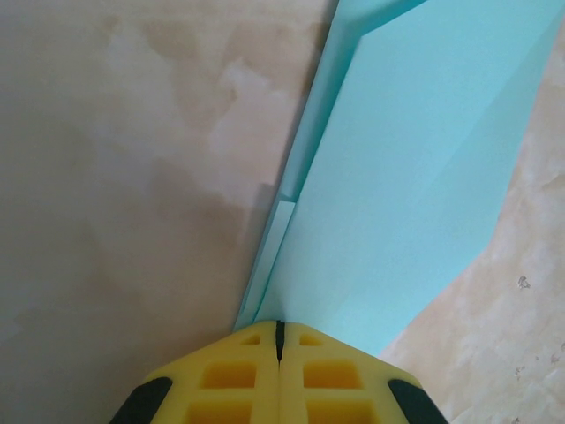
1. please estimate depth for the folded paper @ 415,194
10.4 centimeters
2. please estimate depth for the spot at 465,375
15.1 centimeters
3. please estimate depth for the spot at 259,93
7.6 centimeters
